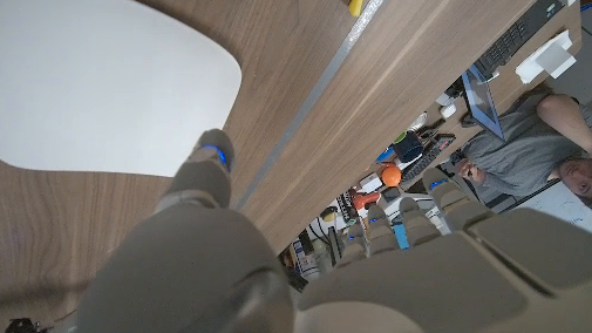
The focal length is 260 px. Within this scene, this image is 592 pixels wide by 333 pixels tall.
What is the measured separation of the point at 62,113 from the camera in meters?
0.299

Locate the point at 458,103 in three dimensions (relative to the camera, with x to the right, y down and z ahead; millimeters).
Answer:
(568, -199, 862)

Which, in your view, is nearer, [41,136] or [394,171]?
[41,136]

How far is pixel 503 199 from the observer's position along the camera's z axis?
159.0cm

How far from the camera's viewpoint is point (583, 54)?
4.960 feet

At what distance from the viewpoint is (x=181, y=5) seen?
0.266 metres

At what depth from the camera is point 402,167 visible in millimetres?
989

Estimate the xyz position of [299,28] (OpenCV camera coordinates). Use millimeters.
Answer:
(6, -147, 316)

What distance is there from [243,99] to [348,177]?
1.185 ft

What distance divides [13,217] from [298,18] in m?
0.454

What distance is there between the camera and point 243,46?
0.312 metres

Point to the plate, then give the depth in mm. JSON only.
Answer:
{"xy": [75, 73], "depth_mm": 273}

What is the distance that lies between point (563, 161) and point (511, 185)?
243 millimetres

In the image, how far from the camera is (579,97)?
4.883 feet

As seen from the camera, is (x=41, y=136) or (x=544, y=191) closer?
(x=41, y=136)

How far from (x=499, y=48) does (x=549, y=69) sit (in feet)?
0.913

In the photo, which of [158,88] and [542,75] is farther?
[542,75]

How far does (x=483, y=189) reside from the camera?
169.0 cm
